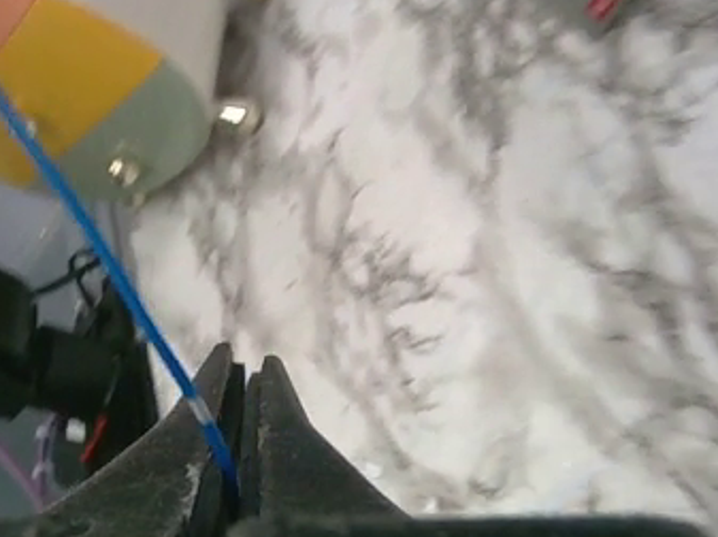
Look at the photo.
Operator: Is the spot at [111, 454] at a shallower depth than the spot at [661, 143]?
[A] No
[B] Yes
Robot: A
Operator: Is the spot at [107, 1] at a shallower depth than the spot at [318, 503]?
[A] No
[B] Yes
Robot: A
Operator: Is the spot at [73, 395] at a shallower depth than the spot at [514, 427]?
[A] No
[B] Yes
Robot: A
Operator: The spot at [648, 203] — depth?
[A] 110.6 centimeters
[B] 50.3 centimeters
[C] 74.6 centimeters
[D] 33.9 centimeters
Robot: D
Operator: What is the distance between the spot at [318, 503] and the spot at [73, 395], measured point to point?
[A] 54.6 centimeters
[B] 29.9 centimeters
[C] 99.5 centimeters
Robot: A
